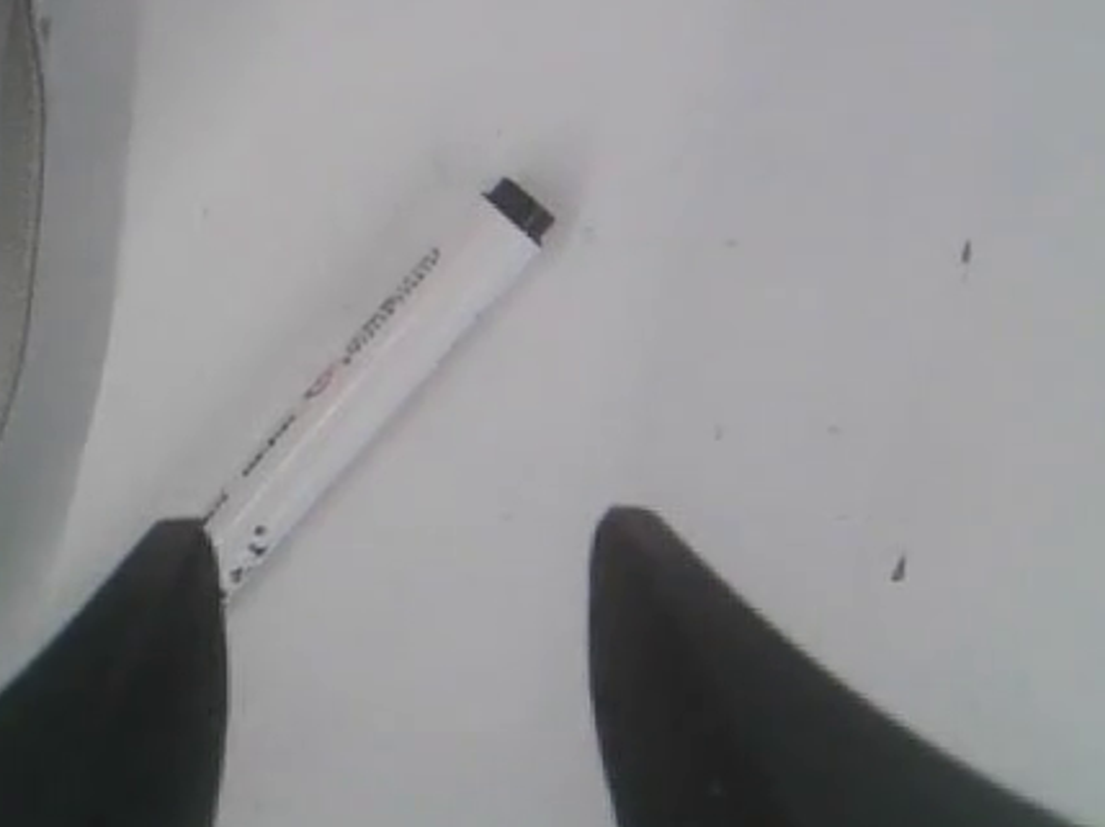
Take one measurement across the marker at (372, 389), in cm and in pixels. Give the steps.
True size ≈ 1.4 cm
Endpoints: (333, 356), (397, 411)
Size in pixels = sqrt((397 - 333)^2 + (411 - 356)^2) = 84 px
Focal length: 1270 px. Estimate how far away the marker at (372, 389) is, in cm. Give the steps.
Depth = focal length * true size / size in pixels = 1270 * 1.4 / 84 = 21.2 cm
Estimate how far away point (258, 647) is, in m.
0.228
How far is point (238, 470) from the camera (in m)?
0.222
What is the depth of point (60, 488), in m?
0.225
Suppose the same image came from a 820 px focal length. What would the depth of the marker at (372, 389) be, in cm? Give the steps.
Depth = focal length * true size / size in pixels = 820 * 1.4 / 84 = 13.7 cm
